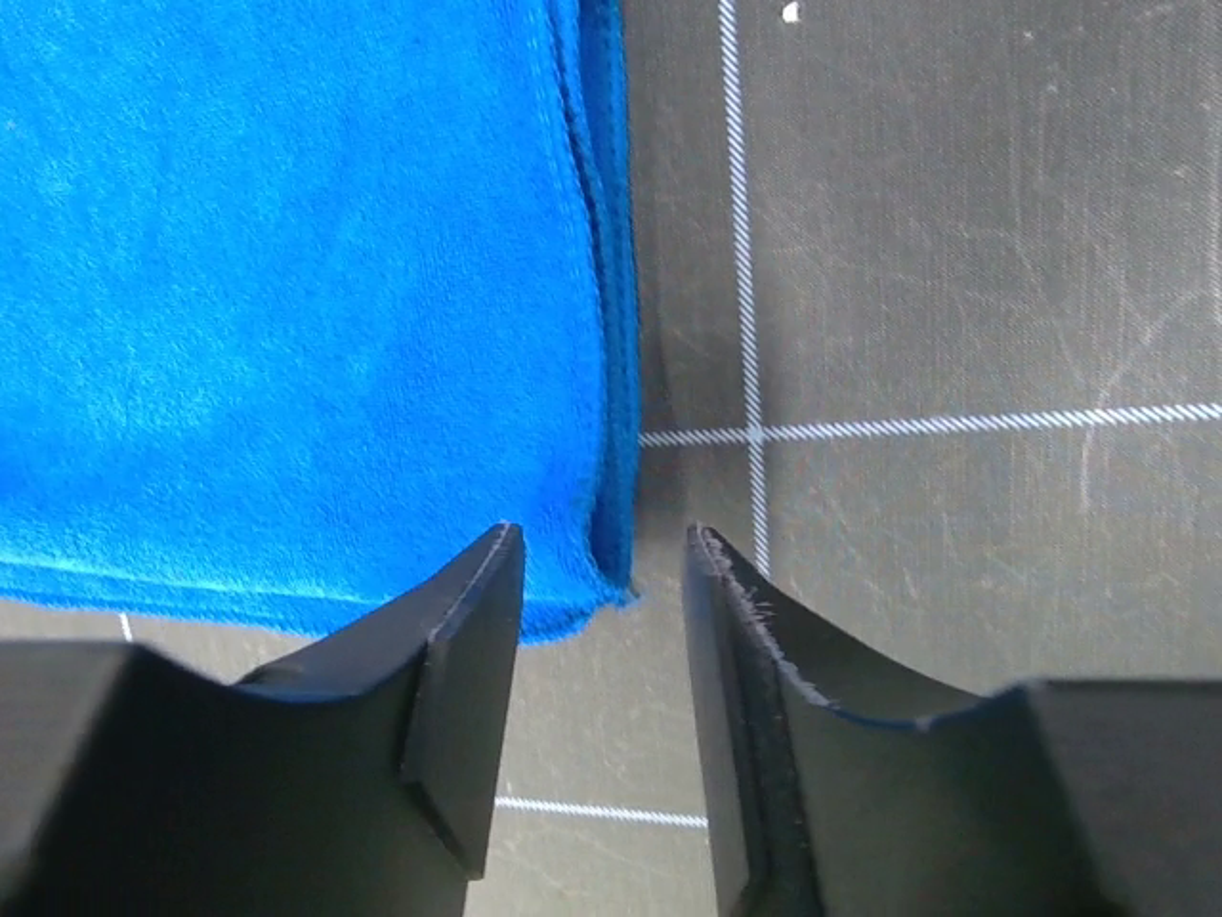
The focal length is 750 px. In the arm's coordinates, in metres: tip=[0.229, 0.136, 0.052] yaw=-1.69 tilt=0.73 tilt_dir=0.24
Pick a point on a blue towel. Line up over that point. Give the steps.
Blue towel: pixel (319, 306)
Spot straight below the gripper: (652, 498)
Gap right in the picture ≈ -0.085 m
Gap up in the picture ≈ 0.047 m
Picture right, in the arm's axes = (cos(yaw), sin(yaw)) = (cos(-1.69), sin(-1.69)) = (-0.119, -0.993)
Picture up, in the arm's axes = (-sin(yaw), cos(yaw)) = (0.993, -0.119)
Move = gap right × picture right + gap up × picture up = -0.085 × (-0.119, -0.993) + 0.047 × (0.993, -0.119) = (0.057, 0.079) m
New position = tip + move = (0.229, 0.136) + (0.057, 0.079) = (0.286, 0.215) m
Length of the move = √(0.057² + 0.079²) = 0.097 m
Lined up before the move (within 0.02 m)? 0.097 ≥ 0.02, so no
